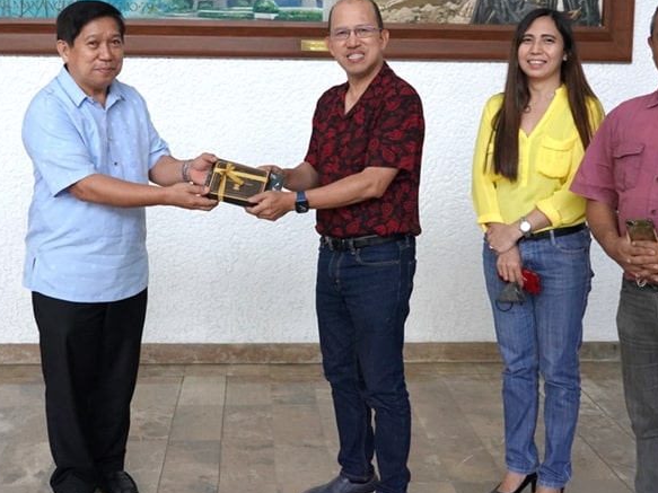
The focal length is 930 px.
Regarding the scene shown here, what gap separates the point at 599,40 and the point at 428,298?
58.5 inches

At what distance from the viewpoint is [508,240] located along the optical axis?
2.78 metres

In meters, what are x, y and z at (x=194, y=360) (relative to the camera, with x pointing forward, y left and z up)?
(4.54, 0.66, -0.56)

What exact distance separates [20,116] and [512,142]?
2.57 meters

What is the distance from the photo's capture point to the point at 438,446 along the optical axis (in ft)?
11.5

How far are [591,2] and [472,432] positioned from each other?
2.17m

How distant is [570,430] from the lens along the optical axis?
285 centimetres

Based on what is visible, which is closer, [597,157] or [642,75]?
[597,157]

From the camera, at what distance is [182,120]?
4.41 metres

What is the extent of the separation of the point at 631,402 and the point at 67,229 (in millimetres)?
1678

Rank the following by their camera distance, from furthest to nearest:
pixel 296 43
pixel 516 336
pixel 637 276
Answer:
pixel 296 43 → pixel 516 336 → pixel 637 276

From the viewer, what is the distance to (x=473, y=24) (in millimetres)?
4436

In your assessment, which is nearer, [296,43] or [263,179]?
[263,179]

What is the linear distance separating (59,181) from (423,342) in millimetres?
2480

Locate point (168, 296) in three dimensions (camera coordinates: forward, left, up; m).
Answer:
(4.52, 0.79, -0.24)

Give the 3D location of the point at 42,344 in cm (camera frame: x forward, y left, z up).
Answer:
(279, 88, -30)

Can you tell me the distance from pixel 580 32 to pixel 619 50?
0.69 feet

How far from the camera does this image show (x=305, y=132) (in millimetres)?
4456

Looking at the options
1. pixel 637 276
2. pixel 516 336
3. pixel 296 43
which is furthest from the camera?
pixel 296 43

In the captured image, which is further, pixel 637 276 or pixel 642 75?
pixel 642 75

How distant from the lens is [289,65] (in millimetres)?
4404

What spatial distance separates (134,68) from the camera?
4.33 m

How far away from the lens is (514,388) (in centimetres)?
293
